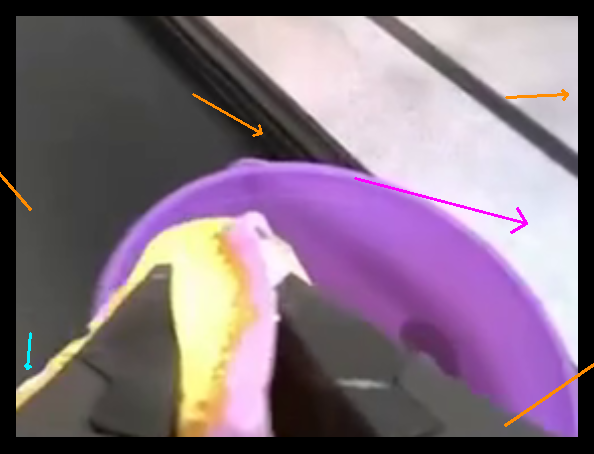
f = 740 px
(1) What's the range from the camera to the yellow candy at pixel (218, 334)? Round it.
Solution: 4 inches
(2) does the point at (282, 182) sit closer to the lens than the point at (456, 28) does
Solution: Yes
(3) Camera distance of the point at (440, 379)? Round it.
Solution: 3 inches
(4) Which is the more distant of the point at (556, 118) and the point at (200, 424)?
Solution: The point at (556, 118)
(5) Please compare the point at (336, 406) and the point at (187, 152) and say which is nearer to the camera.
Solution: The point at (336, 406)
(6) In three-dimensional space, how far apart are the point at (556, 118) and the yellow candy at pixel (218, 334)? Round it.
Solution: 76 inches
